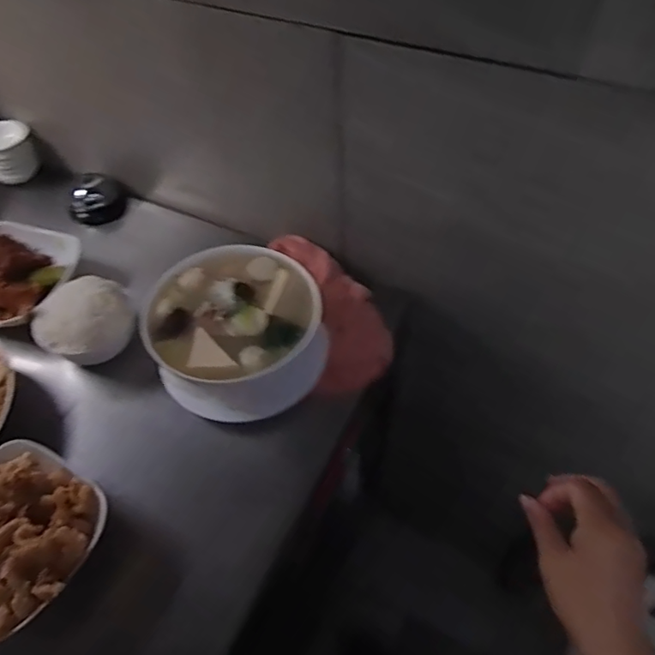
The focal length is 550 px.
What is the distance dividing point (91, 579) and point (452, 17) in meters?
0.604

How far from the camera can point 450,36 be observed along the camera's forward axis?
1.431ft

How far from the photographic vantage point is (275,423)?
1.948 ft

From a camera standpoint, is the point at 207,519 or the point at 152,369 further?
the point at 152,369

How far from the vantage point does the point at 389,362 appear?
66.5cm

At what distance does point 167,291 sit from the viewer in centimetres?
61.7

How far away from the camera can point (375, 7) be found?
0.453m

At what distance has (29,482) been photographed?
535mm

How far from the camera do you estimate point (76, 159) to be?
86.0cm

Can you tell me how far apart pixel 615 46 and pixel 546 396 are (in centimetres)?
52.4

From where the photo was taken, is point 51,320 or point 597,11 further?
point 51,320

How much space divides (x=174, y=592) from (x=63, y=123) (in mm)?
690

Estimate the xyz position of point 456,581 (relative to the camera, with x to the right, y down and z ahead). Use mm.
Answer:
(301, 593, 1278)

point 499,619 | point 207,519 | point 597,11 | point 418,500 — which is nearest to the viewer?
point 597,11

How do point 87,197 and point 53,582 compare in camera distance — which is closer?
point 53,582

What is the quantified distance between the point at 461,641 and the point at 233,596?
0.904 meters

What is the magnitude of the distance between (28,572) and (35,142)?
0.685 m

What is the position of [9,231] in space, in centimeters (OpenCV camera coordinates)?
(-44.3, -13.4, 76.1)

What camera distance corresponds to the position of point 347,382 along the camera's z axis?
0.609 meters

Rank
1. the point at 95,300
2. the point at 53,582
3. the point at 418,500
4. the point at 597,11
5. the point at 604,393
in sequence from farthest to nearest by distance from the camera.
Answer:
the point at 418,500 > the point at 604,393 > the point at 95,300 > the point at 53,582 > the point at 597,11

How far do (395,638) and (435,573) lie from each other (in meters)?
0.173

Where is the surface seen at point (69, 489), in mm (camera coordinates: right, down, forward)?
(-244, 153, 519)

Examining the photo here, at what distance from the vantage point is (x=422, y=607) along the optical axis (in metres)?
1.278
